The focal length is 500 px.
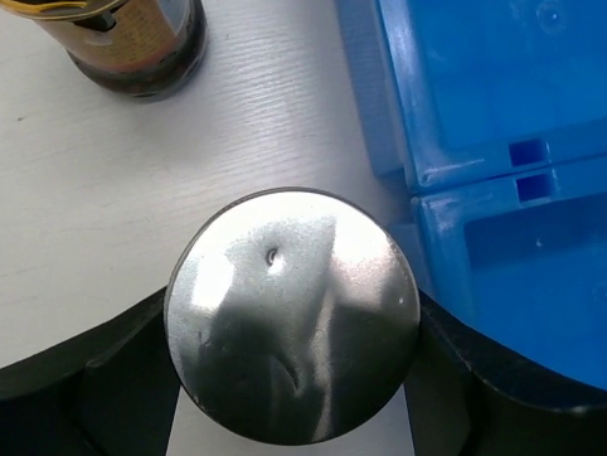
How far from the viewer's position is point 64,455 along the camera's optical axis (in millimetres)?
74

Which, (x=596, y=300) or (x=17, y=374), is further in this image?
(x=596, y=300)

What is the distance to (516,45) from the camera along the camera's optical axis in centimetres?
26.2

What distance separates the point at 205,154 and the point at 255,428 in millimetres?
173

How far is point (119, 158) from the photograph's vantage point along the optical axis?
0.252 m

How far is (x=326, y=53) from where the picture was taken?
0.846ft

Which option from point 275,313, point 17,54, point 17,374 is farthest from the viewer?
point 17,54

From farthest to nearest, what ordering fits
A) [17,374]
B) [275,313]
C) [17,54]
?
[17,54]
[275,313]
[17,374]

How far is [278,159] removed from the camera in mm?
257

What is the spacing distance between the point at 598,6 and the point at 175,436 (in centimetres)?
32.1

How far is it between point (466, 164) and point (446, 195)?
0.011 metres

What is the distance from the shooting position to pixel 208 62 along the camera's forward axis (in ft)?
0.833

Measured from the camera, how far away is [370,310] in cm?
10.8

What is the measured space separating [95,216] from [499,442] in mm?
230

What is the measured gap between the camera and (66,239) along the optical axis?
250mm

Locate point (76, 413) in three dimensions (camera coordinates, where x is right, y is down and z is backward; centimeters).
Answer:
(-3.6, 3.0, -7.8)

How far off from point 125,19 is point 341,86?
122mm

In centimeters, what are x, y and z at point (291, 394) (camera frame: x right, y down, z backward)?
(-0.3, 3.6, -10.6)

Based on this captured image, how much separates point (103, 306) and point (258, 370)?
172 mm

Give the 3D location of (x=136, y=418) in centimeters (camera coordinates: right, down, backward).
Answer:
(-3.5, 4.0, -10.3)

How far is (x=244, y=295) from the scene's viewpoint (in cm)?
10.7

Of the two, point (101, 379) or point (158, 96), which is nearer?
point (101, 379)

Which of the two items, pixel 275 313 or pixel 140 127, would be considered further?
pixel 140 127
